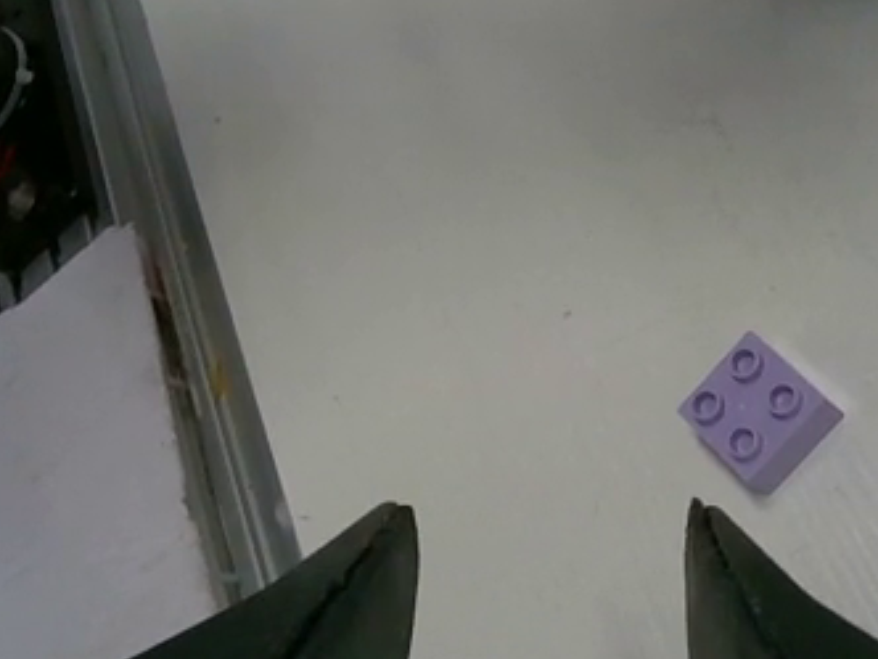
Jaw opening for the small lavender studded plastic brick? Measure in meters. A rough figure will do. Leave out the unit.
0.03
